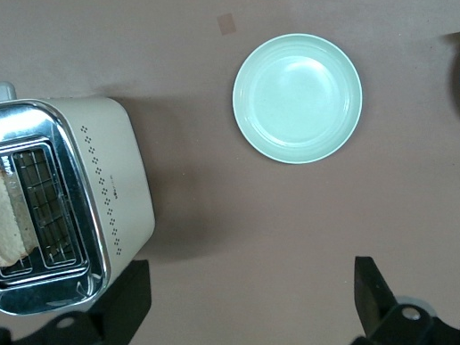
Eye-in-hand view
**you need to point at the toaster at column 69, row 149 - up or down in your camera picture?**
up

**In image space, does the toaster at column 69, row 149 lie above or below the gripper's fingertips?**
above

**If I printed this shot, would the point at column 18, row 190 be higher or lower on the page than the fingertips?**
higher

